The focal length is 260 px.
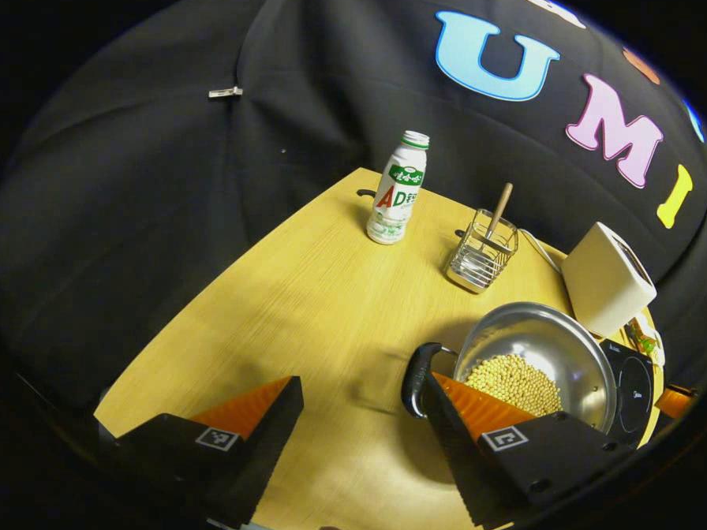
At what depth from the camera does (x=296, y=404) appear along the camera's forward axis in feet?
0.404

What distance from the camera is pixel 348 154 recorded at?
0.651 meters

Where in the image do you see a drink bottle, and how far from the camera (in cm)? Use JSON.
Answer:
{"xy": [398, 188], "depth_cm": 32.6}

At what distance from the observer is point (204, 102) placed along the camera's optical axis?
0.424 m

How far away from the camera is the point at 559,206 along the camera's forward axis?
0.545 m

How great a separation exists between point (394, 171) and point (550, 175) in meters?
0.535

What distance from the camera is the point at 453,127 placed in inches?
20.61

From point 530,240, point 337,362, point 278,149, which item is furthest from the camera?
point 278,149

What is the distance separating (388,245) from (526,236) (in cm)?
43.5

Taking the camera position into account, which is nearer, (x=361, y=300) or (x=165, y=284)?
(x=361, y=300)

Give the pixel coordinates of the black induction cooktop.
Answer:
(636, 386)

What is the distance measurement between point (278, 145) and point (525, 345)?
0.773 metres

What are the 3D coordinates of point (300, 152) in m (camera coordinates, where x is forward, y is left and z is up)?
(0.660, 0.157, 0.365)

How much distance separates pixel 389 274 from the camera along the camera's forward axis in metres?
0.347

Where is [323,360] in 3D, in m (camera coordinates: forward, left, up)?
(0.234, 0.031, -0.106)

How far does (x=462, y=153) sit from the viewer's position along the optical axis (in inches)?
22.23

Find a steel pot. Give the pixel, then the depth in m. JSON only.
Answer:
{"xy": [544, 336], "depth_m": 0.266}

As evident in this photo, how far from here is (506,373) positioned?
249 millimetres

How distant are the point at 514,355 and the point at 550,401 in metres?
0.104

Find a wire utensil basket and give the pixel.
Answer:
(484, 251)

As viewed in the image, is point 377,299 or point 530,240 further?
point 530,240
